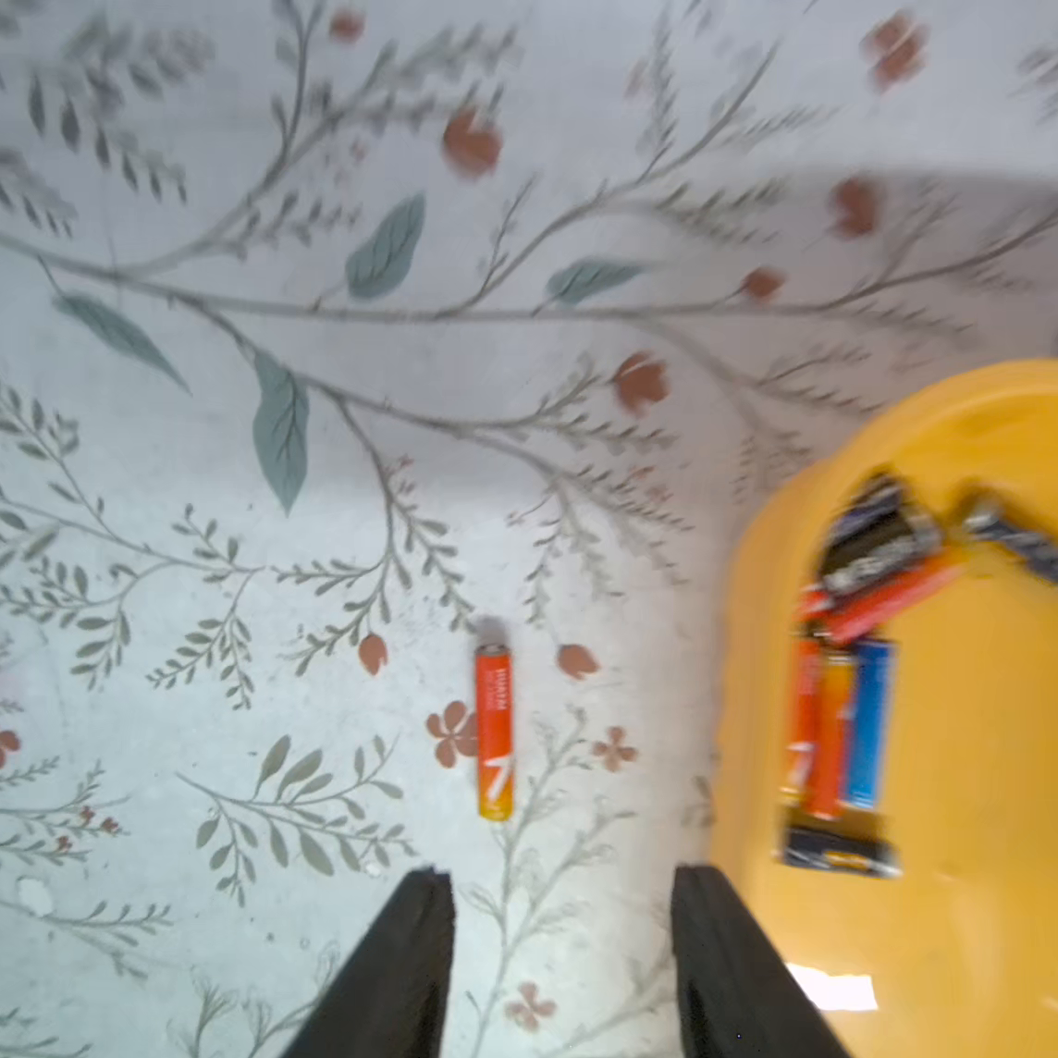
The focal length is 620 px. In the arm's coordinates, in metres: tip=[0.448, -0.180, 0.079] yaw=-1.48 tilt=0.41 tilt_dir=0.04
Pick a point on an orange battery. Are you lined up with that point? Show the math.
Orange battery: at (493, 734)
Going straight down, the gripper lands at: (576, 724)
Gap right in the picture: about -0.023 m
Gap up in the picture: about 0.000 m
Picture right, in the arm's axes = (cos(yaw), sin(yaw)) = (cos(-1.48), sin(-1.48)) = (0.091, -0.996)
Picture up, in the arm's axes = (-sin(yaw), cos(yaw)) = (0.996, 0.091)
Move = gap right * picture right + gap up * picture up = -0.023 * (0.091, -0.996) + 0.000 * (0.996, 0.091) = (-0.002, 0.023) m
New position = tip + move = (0.448, -0.180) + (-0.002, 0.023) = (0.446, -0.157) m
Distance to move = sqrt((-0.002)^2 + 0.023^2) = 0.023 m
Lined up (within 0.02 m)? 0.023 >= 0.02, so no
